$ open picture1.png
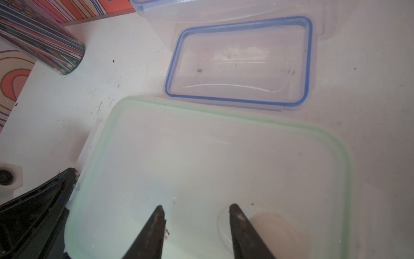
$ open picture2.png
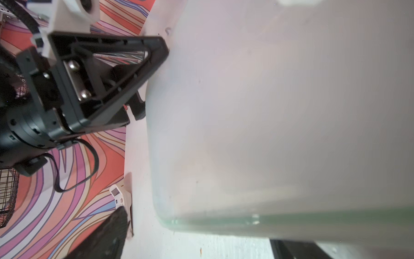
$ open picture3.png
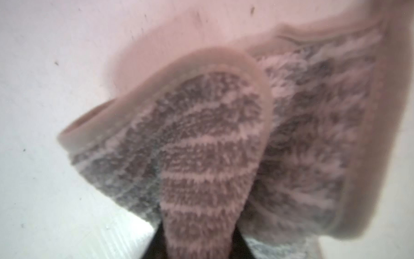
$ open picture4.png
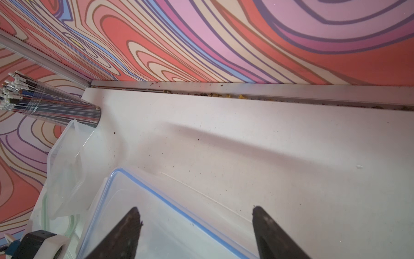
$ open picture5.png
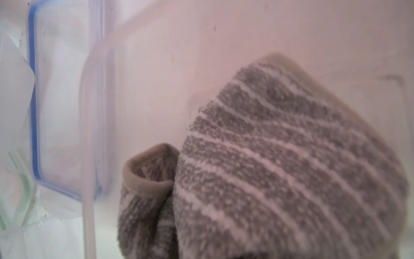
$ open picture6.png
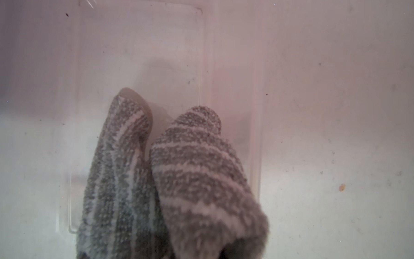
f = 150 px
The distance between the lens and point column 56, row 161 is 13.2 cm.
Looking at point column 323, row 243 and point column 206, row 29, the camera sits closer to point column 206, row 29.
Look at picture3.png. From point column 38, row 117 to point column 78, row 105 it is 2.9 cm.
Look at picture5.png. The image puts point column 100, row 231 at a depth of 17.6 cm.
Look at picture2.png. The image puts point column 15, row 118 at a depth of 13.1 cm.
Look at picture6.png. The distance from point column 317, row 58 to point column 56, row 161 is 26.4 cm.
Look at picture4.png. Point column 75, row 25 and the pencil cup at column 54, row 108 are 20.3 cm apart.
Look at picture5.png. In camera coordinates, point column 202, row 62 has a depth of 12.4 cm.
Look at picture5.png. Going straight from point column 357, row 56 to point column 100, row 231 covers 27.4 cm.
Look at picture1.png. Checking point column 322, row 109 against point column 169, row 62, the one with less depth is point column 322, row 109.
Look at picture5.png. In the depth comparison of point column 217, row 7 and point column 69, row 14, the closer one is point column 217, row 7.
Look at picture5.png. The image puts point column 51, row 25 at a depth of 18.6 cm.
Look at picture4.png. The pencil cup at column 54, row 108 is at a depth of 35.9 cm.
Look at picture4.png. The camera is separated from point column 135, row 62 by 35.0 cm.
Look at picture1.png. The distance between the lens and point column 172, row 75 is 23.3 cm.
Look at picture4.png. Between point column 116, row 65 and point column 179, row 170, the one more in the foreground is point column 179, row 170.
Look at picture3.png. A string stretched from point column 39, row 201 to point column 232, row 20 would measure 16.5 cm.
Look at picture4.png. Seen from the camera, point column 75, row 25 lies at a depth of 28.4 cm.
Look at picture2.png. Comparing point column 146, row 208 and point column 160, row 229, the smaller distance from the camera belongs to point column 160, row 229.
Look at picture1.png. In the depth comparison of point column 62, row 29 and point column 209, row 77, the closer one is point column 209, row 77.
